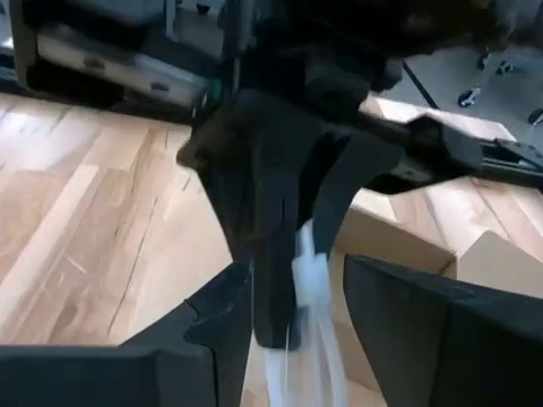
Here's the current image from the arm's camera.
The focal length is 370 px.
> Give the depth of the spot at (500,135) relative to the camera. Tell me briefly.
The depth of the spot at (500,135) is 568 millimeters.
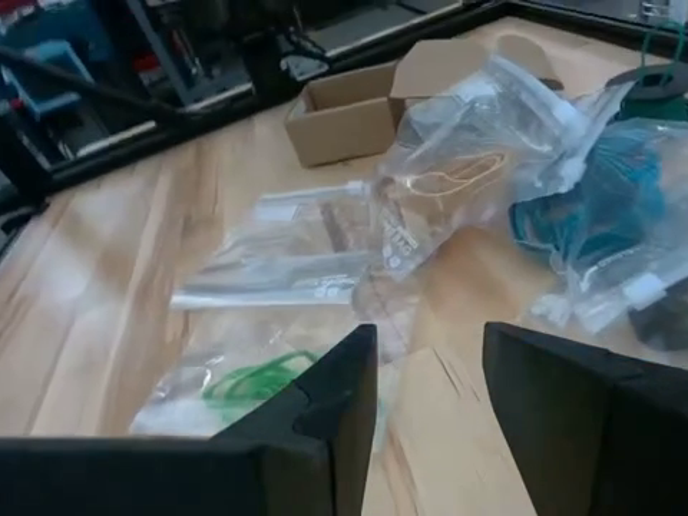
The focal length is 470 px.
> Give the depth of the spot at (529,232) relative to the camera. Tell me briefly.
The depth of the spot at (529,232) is 259 millimeters.
